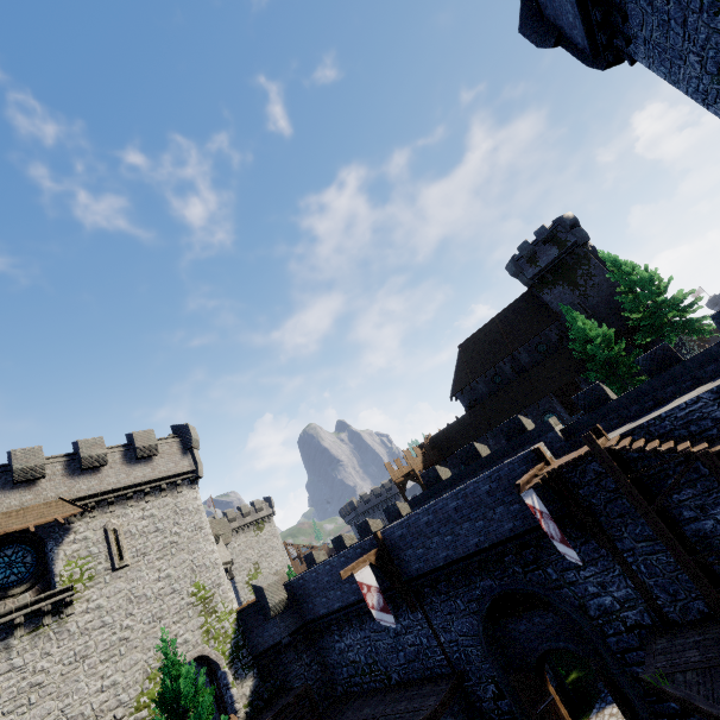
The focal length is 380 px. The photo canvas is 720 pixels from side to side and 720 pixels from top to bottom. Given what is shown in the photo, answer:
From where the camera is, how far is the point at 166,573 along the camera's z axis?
22.3 m

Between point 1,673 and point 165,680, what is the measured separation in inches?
364

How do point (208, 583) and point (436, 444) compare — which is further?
point (436, 444)

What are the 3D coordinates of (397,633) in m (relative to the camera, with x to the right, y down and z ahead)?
(2.00, 14.59, 20.42)

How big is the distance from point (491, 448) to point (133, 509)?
3411 cm

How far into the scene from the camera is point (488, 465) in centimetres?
2035

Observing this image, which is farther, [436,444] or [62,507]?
[436,444]

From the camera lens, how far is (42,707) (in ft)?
54.0

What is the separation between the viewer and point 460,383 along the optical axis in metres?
47.4

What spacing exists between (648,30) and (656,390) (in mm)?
12643

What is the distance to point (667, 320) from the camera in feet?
101

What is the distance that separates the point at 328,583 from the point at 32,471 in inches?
697

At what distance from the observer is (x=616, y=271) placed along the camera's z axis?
33.3 meters

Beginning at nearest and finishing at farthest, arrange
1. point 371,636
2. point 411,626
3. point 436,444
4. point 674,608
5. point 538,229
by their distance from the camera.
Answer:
1. point 674,608
2. point 411,626
3. point 371,636
4. point 538,229
5. point 436,444

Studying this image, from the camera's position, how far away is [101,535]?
843 inches

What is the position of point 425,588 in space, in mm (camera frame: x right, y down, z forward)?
(3326, 11511, 19300)

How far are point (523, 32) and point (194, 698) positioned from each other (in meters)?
26.8

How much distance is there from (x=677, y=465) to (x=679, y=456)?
1.89m

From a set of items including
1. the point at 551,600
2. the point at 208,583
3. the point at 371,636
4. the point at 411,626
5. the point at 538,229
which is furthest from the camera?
the point at 538,229

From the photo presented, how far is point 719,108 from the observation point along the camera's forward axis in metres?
9.91

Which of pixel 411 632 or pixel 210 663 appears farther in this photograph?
pixel 210 663

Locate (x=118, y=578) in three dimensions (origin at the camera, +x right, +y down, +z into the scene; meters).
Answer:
(-13.24, 11.92, 20.75)

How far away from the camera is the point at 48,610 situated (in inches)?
710
